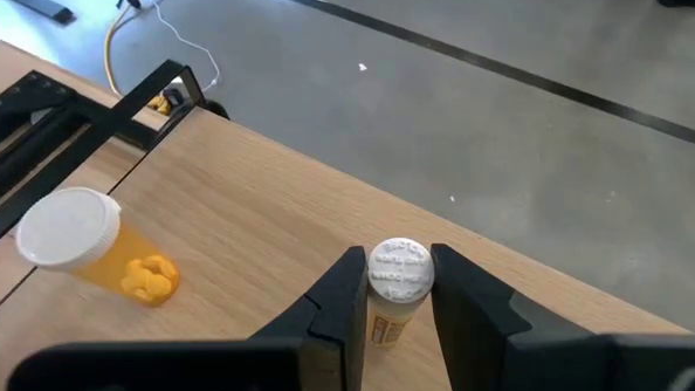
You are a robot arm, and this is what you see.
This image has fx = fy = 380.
whether the white cap @ (x=84, y=248) is farther from the viewer than the small white-capped bottle @ (x=401, y=272) Yes
whether the point at (x=609, y=255) is farther from the viewer than the point at (x=600, y=165) No
whether the point at (x=405, y=287) is farther from the viewer than the point at (x=448, y=157) No
whether the point at (x=362, y=165) is farther from the viewer than the point at (x=169, y=315) Yes
I'm wondering how far the small white-capped bottle @ (x=401, y=272) is from the white cap @ (x=84, y=248). (in m) About 0.09 meters
What's the distance between the point at (x=405, y=287) and the point at (x=609, y=255) (m)? About 1.42 meters
Distance of the point at (x=597, y=230) from camera < 2 meters? Yes
